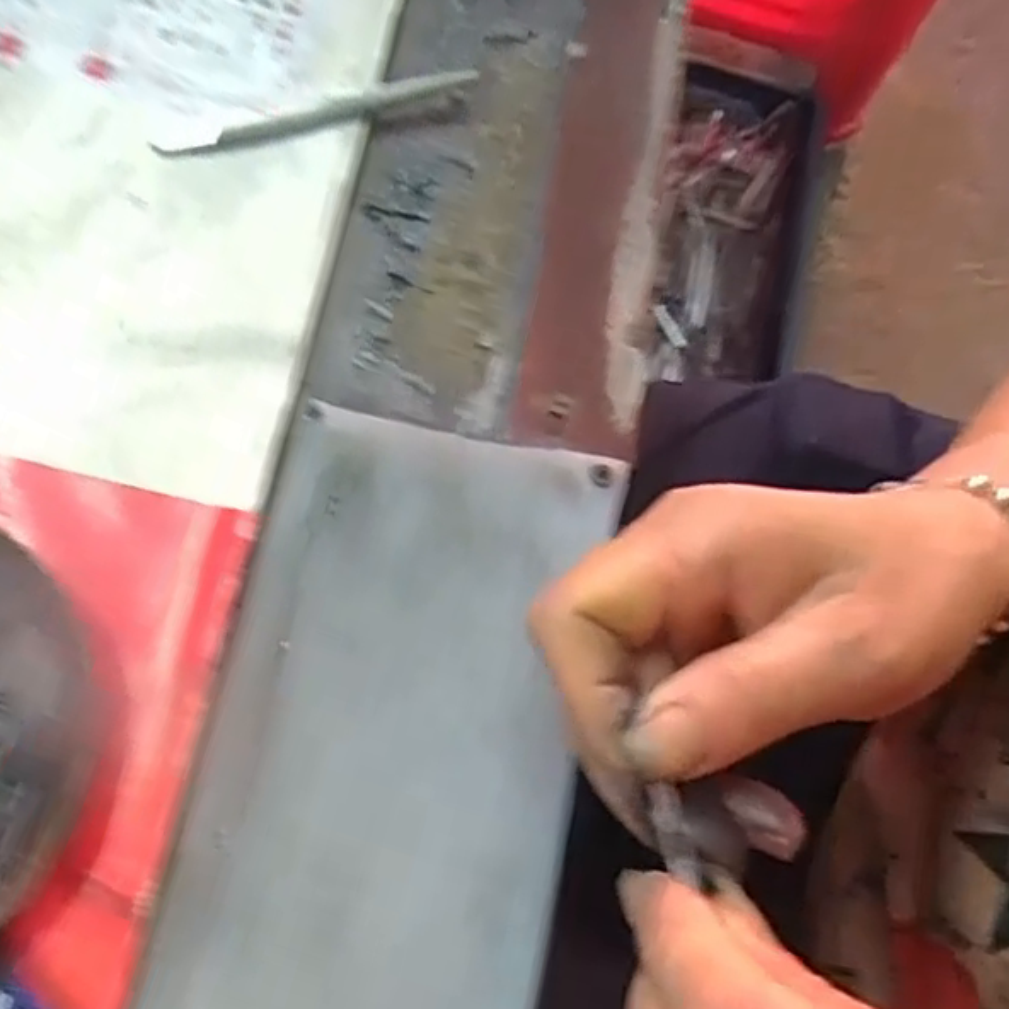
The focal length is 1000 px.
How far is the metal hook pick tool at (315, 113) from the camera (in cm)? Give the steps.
Edges: (151, 149), (478, 82)
Real size across the view ≈ 10.4 cm
Apparent size = √((478 − 151)² + (149 − 82)²) = 334 px
Depth = focal length × real size / apparent size = 1000 × 10.4 / 334 = 31.1 cm
